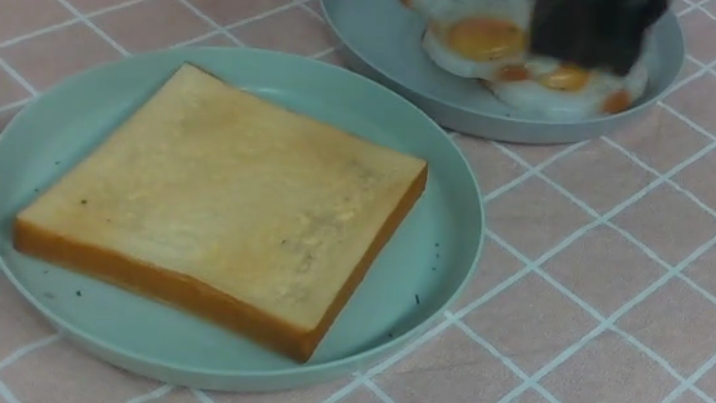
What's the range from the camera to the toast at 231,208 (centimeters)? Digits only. 43.7
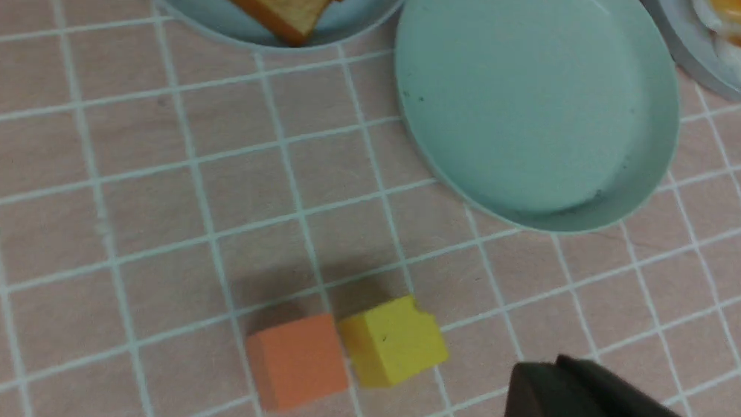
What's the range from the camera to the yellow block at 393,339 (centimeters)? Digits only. 30.8
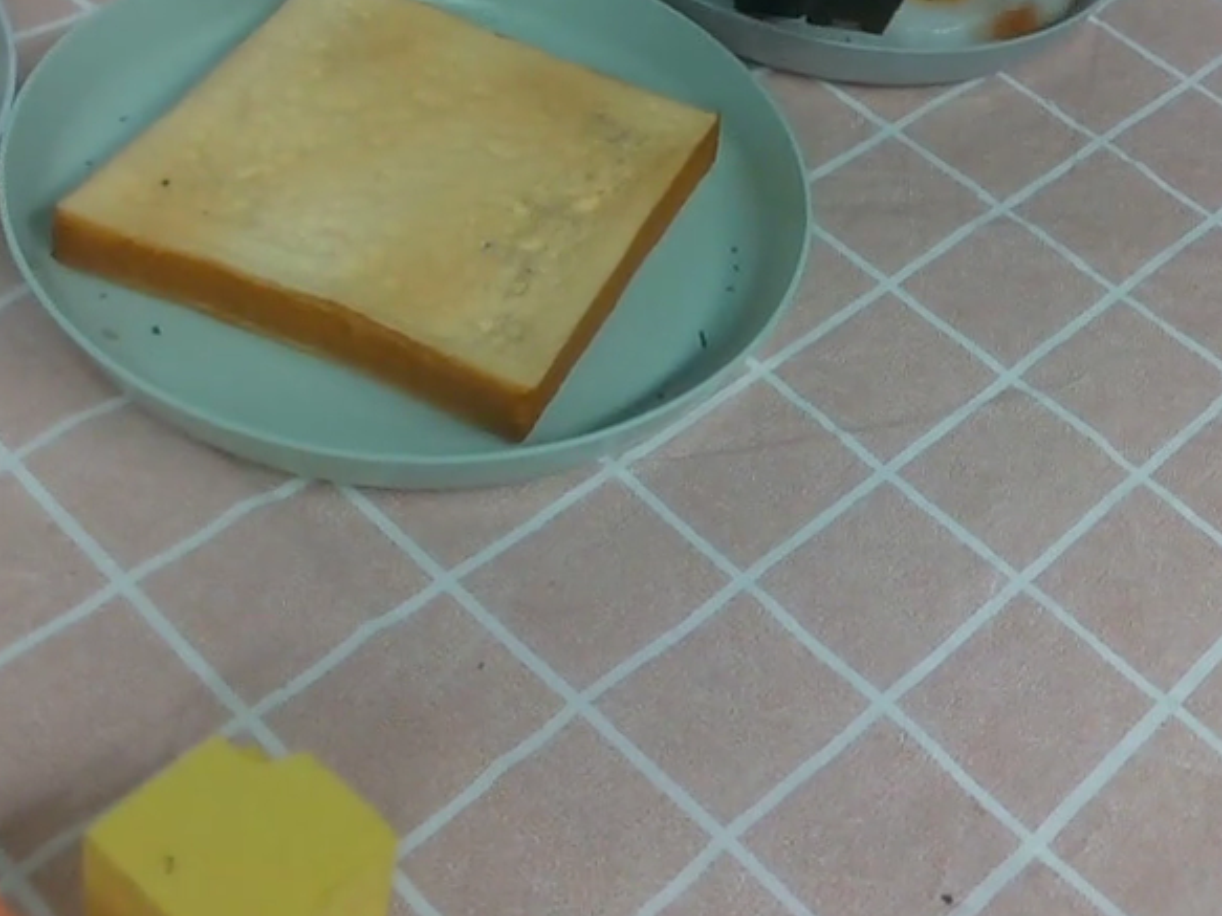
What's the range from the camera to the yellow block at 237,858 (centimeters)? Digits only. 29.9
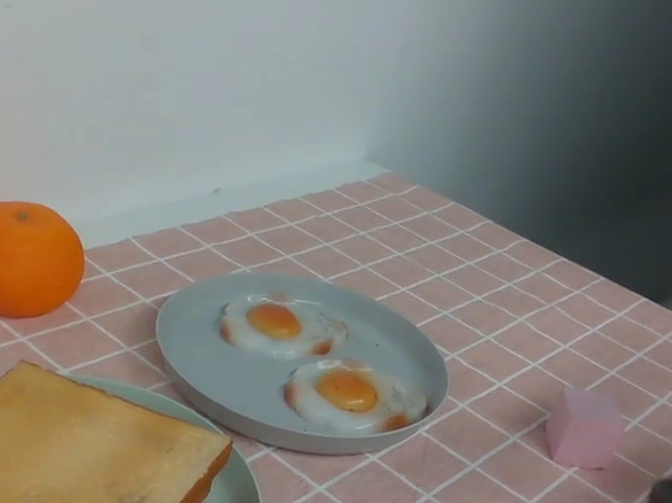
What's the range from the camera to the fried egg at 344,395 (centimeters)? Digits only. 61.6
